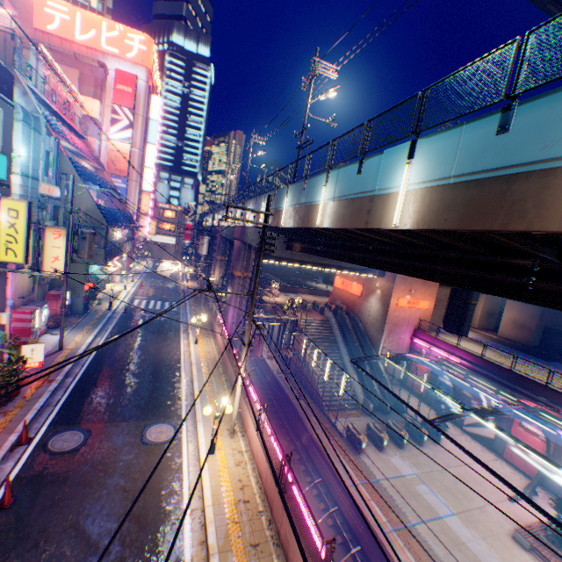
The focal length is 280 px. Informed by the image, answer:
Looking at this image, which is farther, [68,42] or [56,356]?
[68,42]

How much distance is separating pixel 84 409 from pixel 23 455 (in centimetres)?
272

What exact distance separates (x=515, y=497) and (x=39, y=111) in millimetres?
42300

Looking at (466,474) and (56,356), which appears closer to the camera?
(56,356)

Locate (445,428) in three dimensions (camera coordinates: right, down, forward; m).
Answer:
(15.42, 13.77, 26.31)

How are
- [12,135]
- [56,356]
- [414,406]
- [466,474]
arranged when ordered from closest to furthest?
[12,135]
[56,356]
[466,474]
[414,406]

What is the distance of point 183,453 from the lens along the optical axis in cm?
1082

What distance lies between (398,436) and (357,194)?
68.7 ft

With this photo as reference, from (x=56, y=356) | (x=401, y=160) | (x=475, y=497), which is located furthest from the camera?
(x=475, y=497)

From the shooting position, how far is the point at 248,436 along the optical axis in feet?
38.8

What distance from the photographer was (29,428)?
10703 mm

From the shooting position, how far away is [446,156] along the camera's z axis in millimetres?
6988

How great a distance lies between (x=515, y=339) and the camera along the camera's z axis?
41.2 m

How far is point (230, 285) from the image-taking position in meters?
27.7

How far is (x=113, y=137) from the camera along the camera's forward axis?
38281 mm

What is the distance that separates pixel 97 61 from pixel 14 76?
1347 inches

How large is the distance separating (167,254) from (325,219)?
62.5m

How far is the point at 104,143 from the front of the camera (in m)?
38.8

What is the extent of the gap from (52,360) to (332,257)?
17.1 metres

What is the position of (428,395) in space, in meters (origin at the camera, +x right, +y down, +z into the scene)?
(15.85, 12.28, 30.11)

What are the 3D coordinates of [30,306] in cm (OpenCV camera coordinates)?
(-1513, 151, 1695)

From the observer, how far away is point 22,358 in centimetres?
1305
